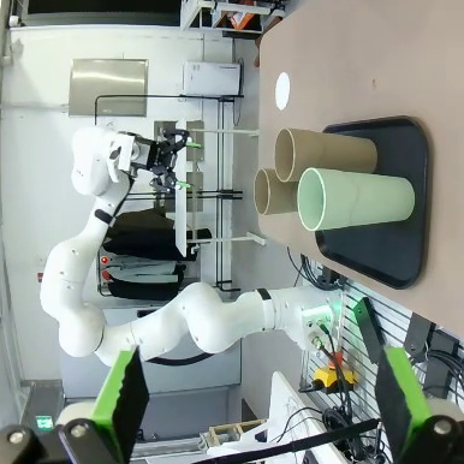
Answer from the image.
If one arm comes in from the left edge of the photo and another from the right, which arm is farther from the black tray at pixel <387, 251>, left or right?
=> left
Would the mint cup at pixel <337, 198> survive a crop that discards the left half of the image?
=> yes
